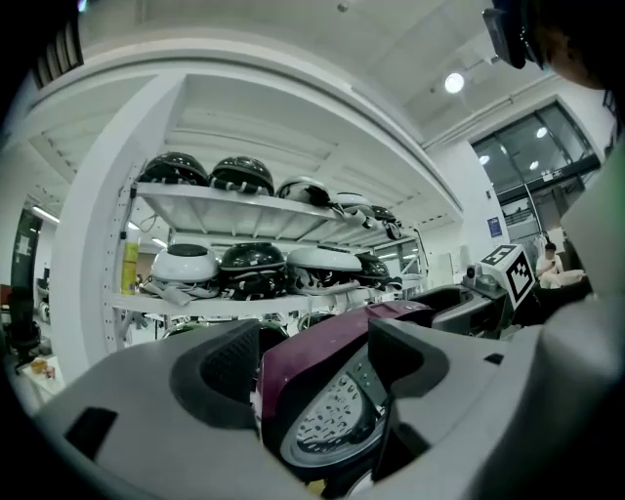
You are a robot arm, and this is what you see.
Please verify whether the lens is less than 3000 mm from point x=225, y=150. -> Yep
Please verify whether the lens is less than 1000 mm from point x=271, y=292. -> Yep
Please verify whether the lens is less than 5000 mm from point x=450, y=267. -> Yep
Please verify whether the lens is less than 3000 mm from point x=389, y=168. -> Yep
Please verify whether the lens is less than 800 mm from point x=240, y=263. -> Yep
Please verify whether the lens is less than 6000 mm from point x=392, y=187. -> Yep
